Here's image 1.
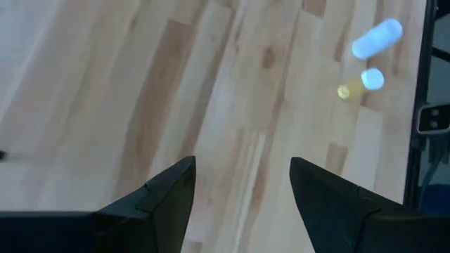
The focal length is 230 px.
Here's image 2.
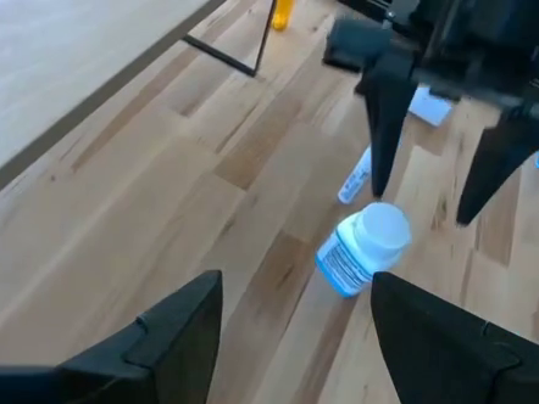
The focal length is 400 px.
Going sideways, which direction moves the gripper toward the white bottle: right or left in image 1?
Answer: right
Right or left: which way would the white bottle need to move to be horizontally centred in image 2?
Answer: left
